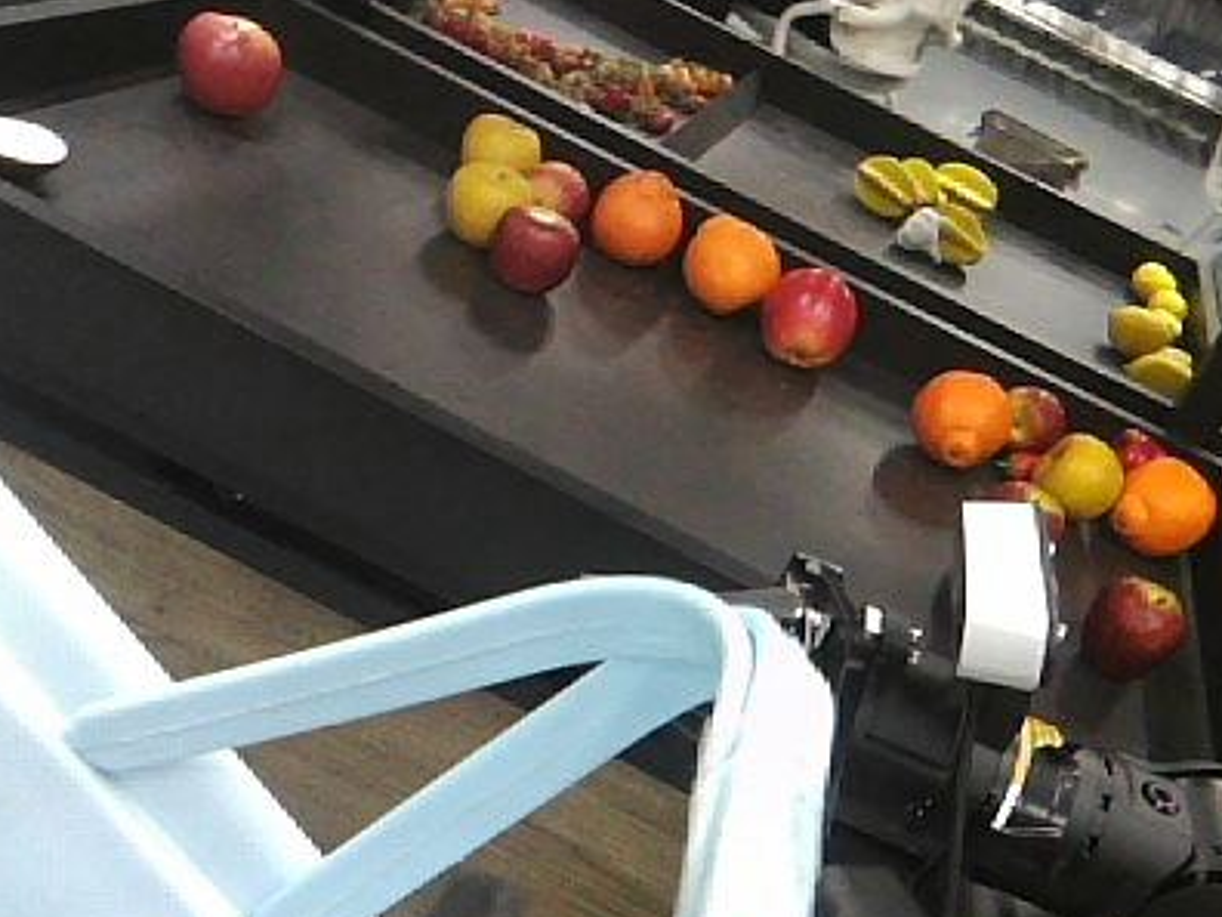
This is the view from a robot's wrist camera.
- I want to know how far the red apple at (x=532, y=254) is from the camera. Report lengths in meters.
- Roughly 1.053 m.
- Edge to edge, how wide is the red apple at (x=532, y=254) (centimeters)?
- Roughly 5.5 cm.
